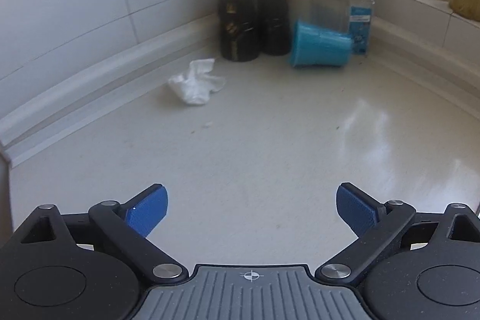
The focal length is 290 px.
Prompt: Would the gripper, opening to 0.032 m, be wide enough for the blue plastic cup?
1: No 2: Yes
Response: 1

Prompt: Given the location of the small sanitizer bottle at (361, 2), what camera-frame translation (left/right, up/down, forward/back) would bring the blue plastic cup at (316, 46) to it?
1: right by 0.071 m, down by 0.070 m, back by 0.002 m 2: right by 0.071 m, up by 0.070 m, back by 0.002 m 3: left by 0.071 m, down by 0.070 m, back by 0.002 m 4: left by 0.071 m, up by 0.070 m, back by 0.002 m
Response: 2

